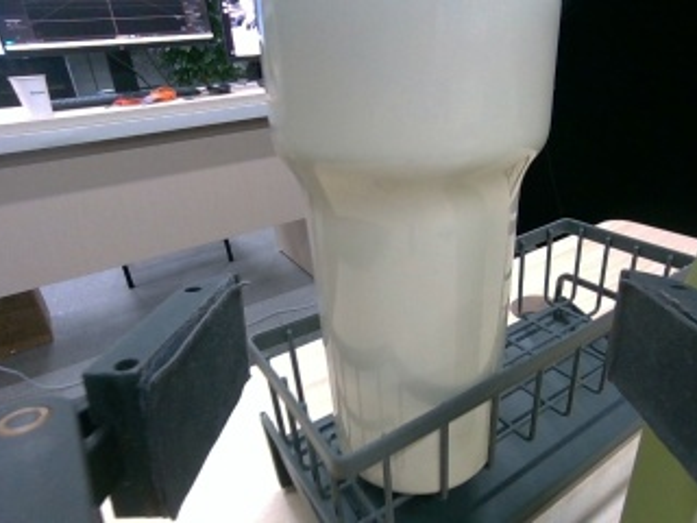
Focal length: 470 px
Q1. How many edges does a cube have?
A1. Twelve edges

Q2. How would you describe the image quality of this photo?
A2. The photo is somewhat soft and grainy, with little fine detail.

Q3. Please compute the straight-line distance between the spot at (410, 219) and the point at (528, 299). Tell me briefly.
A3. About 319 millimeters.

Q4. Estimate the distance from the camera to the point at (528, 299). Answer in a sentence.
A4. That's 422 millimeters.

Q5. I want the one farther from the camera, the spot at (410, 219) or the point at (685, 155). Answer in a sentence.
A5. The point at (685, 155) is deeper.

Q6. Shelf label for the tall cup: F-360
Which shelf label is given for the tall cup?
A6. The tall cup's shelf label is F-360.

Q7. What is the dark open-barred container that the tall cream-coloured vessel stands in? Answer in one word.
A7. Basket

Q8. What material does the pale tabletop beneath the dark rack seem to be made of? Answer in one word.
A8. Wood

